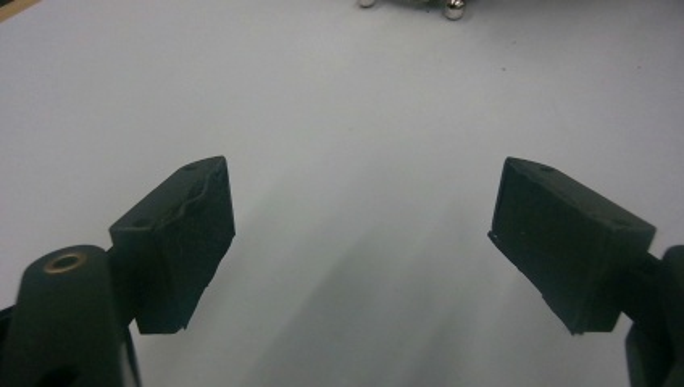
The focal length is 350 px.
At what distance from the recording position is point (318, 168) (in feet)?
0.518

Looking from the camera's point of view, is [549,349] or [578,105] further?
[578,105]

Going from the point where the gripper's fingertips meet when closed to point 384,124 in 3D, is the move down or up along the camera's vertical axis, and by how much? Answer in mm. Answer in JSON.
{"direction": "up", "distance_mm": 28}

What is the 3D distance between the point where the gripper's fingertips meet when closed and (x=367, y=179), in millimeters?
44

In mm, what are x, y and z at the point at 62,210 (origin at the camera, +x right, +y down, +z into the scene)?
(-132, 8, 163)

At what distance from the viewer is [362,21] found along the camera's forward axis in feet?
0.724

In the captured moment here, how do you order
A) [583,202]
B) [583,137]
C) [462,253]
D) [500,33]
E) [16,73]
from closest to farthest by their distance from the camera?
[583,202] → [462,253] → [583,137] → [500,33] → [16,73]

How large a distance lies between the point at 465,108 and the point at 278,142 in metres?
0.091

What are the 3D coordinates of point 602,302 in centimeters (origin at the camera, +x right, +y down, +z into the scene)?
(5.3, 2.2, 7.0)

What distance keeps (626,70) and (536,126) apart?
0.060m

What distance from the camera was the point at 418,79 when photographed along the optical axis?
18.3cm

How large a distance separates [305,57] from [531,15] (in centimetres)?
13.4

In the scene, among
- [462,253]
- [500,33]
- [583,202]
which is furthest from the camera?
[500,33]

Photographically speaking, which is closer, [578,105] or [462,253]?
[462,253]

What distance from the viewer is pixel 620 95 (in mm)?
160

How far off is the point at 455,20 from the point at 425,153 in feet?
0.355

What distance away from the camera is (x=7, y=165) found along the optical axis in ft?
0.609

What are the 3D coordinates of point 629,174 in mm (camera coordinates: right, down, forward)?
(113, -7, 136)

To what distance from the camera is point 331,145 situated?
164 mm

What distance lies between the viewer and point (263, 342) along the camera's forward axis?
11.9 centimetres

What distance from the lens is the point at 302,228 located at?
0.142 meters

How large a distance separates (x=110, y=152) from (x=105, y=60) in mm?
92

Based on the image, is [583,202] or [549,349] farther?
[549,349]

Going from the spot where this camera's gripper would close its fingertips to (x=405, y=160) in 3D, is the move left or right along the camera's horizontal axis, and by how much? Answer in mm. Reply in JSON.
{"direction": "right", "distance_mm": 23}

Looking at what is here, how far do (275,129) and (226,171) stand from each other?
0.286 ft

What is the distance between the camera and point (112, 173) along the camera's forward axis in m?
0.173

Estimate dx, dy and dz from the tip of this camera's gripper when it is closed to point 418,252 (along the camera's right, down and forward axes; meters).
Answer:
(0.024, 0.026, 0.022)
